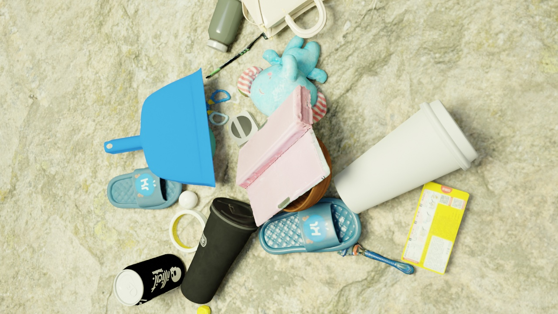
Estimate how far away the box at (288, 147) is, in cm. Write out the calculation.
Opposite edges: (303, 86), (257, 225)
True span parallel to the image plane ~ 26.5 cm
Apparent span = sqrt((303 - 257)**2 + (225 - 86)**2) = 146 px
Focal length ~ 400 px
Depth = focal length * true span / apparent span = 400 * 26.5 / 146 = 72.6 cm
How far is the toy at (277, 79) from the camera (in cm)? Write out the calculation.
Opposite edges: (238, 79), (326, 79)
True span parallel to the image plane ~ 17.2 cm
Apparent span = 326 - 238 = 88 px
Depth = focal length * true span / apparent span = 400 * 17.2 / 88 = 78.2 cm
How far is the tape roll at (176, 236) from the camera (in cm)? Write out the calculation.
Opposite edges: (194, 209), (180, 251)
True span parallel to the image plane ~ 9.7 cm
Apparent span = sqrt((194 - 180)**2 + (251 - 209)**2) = 44 px
Depth = focal length * true span / apparent span = 400 * 9.7 / 44 = 88.2 cm
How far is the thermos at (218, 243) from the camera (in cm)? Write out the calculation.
Opposite edges: (240, 201), (201, 303)
True span parallel to the image plane ~ 22.6 cm
Apparent span = sqrt((240 - 201)**2 + (303 - 201)**2) = 109 px
Depth = focal length * true span / apparent span = 400 * 22.6 / 109 = 82.9 cm
